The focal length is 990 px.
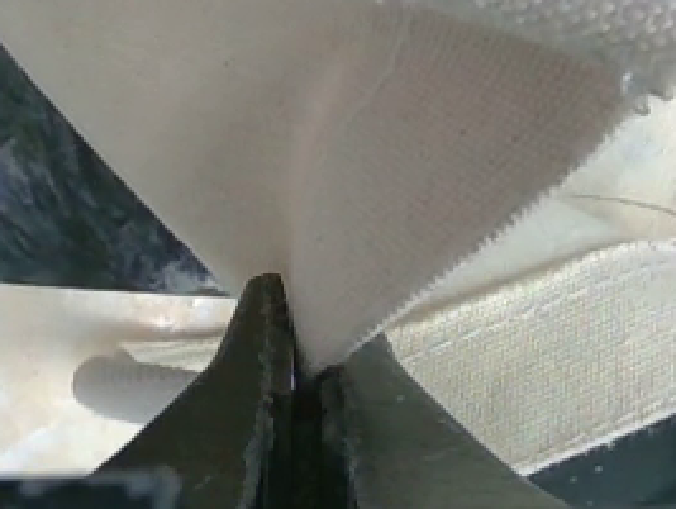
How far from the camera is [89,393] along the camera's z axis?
31.3 cm

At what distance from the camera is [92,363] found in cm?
31.4

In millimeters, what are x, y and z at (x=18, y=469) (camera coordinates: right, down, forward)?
(-98, 66, 307)

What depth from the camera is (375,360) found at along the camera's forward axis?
11.4cm

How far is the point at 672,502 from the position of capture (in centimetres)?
48.7

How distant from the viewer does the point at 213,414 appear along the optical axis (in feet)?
0.318

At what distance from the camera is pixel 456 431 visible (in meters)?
0.094

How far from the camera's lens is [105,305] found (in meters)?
0.315

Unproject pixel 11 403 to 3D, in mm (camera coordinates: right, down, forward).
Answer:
(-100, 45, 303)

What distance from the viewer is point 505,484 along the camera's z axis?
82mm

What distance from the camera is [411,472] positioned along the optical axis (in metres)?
0.084
